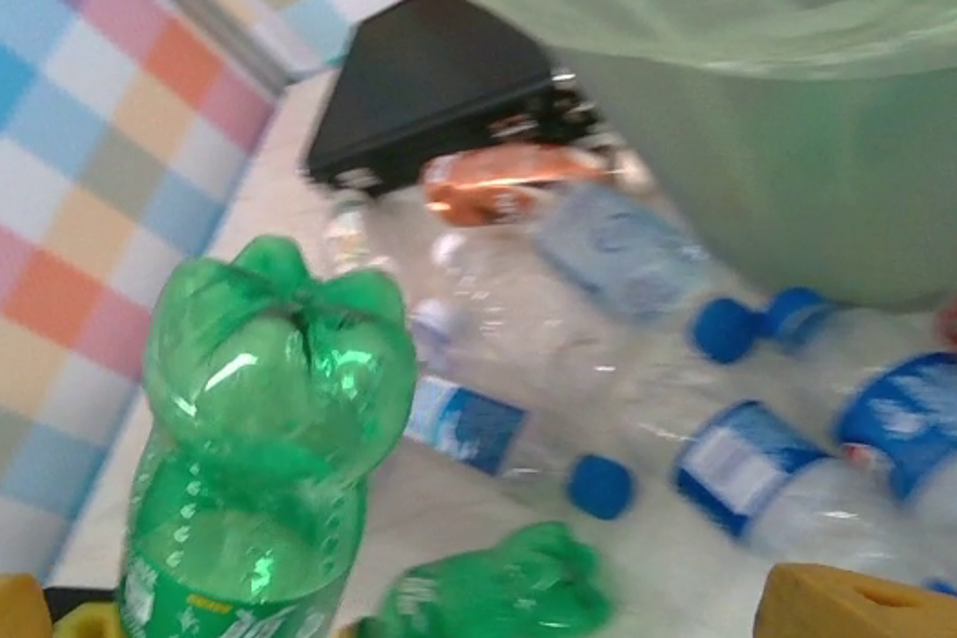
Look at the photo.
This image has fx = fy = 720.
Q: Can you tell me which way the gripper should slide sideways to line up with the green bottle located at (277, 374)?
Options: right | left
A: left
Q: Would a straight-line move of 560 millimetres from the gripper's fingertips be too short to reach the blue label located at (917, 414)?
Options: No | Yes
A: No
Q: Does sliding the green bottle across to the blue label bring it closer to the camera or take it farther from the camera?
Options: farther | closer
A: farther
